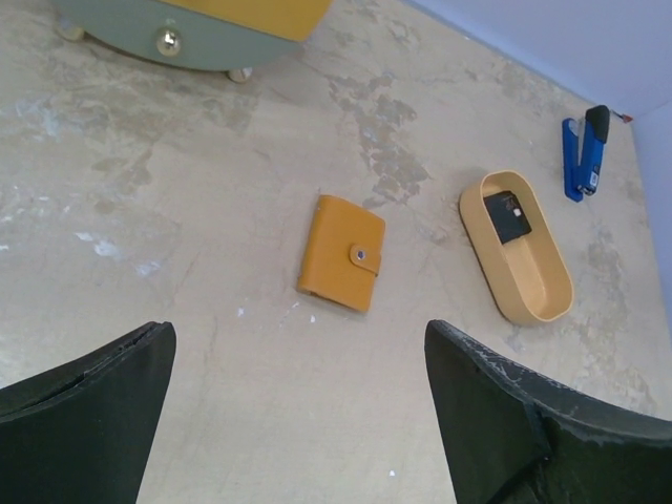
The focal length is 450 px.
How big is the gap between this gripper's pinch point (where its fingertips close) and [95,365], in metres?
0.065

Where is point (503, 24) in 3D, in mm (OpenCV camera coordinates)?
(258, -350, 702)

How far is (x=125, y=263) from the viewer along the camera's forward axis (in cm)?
36.4

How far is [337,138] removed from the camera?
50.9 centimetres

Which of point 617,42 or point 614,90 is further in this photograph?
point 614,90

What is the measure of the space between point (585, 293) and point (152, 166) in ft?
1.942

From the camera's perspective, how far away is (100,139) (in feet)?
1.255

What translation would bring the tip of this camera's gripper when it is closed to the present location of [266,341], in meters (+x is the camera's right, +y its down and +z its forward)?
(-0.051, 0.054, 0.256)

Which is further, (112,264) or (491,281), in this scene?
(491,281)

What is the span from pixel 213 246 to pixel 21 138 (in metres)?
0.175

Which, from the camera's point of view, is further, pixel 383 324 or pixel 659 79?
pixel 659 79

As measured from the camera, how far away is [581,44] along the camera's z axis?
2.399ft

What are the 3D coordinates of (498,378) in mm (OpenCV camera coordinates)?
(34, 27, 95)

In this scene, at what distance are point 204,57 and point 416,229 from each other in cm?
28.7

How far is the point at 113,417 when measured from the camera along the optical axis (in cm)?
10.1

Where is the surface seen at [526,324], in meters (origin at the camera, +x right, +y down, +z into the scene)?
(0.239, 0.092, 0.572)

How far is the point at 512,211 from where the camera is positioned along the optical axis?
0.581 meters

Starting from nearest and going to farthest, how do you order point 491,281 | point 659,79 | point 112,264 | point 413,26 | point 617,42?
point 112,264, point 491,281, point 413,26, point 617,42, point 659,79

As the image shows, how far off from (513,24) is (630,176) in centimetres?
34.4

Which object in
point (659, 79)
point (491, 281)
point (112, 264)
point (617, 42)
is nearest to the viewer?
point (112, 264)

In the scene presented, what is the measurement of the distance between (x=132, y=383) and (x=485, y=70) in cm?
70.6

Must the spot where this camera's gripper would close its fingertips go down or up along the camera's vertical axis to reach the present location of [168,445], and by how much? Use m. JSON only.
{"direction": "down", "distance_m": 0.124}

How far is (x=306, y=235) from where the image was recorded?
455 mm

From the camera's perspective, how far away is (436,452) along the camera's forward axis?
1.499ft

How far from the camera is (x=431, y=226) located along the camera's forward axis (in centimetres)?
53.9

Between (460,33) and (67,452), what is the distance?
2.444ft

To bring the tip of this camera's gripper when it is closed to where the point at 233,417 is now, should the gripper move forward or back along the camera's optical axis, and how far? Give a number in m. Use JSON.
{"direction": "forward", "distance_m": 0.224}
